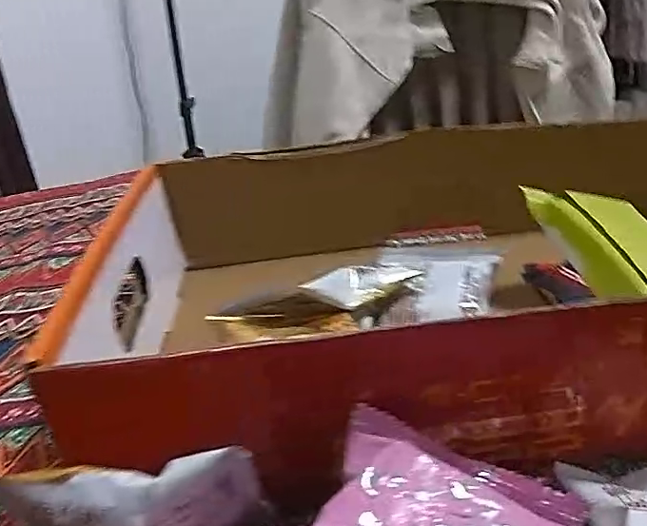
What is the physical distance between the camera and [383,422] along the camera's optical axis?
201 millimetres

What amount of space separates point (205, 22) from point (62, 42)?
1.513 feet

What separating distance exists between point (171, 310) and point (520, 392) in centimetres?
21.8

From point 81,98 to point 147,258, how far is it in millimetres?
1236

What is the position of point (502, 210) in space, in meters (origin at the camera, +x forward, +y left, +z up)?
(0.421, -0.107, 0.033)

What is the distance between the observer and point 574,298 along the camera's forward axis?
0.318m

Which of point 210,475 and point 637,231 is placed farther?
point 637,231

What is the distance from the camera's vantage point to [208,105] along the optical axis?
181.1 centimetres

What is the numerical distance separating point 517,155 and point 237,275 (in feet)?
0.586

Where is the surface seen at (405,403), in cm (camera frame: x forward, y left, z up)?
(20.7, -2.4, -4.1)

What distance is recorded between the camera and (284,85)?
1.192m

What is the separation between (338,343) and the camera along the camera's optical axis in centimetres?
19.6

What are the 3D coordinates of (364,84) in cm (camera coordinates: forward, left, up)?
(113.2, -6.4, 29.2)

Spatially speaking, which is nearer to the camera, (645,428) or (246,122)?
(645,428)

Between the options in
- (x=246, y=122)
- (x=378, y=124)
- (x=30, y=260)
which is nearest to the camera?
(x=30, y=260)

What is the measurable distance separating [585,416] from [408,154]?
0.739 ft

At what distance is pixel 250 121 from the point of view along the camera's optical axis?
185.7cm

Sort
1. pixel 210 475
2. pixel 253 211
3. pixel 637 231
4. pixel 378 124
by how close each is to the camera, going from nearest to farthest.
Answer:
pixel 210 475
pixel 637 231
pixel 253 211
pixel 378 124

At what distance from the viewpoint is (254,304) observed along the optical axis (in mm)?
306

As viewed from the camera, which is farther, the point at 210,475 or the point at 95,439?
the point at 95,439

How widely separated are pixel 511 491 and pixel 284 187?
0.260 m

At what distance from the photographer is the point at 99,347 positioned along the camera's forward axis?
0.851 ft

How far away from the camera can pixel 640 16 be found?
2.848 meters
